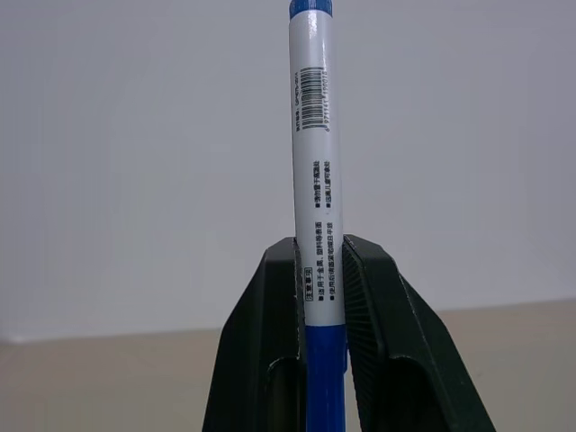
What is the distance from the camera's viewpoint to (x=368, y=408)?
6.4cm

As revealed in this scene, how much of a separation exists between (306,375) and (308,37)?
0.268ft

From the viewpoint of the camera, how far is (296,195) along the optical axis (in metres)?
0.09

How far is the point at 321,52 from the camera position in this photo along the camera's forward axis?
0.303 feet

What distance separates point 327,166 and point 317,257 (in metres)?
0.02

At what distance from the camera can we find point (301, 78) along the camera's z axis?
93 millimetres

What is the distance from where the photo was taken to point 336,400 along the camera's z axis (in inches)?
3.46

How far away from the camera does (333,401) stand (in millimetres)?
87

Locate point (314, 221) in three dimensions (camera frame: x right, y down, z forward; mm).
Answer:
(6, 1, 89)

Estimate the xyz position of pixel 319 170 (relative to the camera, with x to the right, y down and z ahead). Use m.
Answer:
(0.008, -0.012, 0.090)

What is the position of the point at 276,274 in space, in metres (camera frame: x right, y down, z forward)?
(-0.003, 0.012, 0.073)

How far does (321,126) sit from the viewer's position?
0.09 meters

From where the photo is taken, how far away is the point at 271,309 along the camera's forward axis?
6.5 cm

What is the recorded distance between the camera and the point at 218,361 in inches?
2.38
